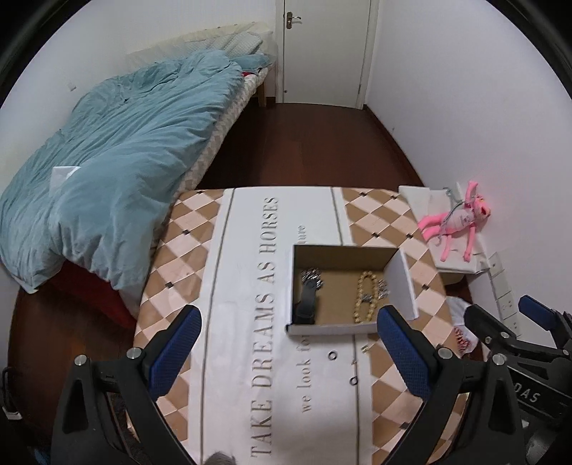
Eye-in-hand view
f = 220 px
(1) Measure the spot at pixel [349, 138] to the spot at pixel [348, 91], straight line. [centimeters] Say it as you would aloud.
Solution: Eighty-two centimetres
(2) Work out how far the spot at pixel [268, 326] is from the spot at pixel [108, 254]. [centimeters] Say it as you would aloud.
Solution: Twenty-nine centimetres
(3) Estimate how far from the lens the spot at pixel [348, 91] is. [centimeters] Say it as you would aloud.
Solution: One hundred eighty centimetres
